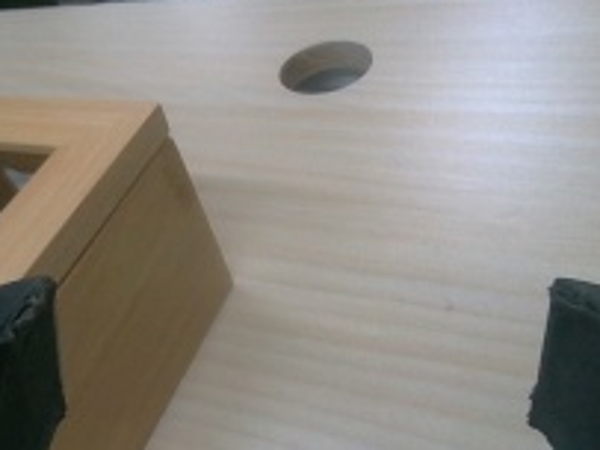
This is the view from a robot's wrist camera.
Operator: As seen in the photo, which lies farther from the camera: the surface at (459, 297) or the surface at (243, 161)?
Robot: The surface at (243, 161)
Operator: For the surface at (90, 149) and the surface at (474, 306), whose distance to the camera is larger?
Robot: The surface at (474, 306)
Operator: I'd like the distance from the camera to the surface at (166, 196).
Robot: Approx. 20.5 centimeters
Operator: Is the surface at (385, 306) further back in the scene than the surface at (450, 170)? True or false?
Robot: False
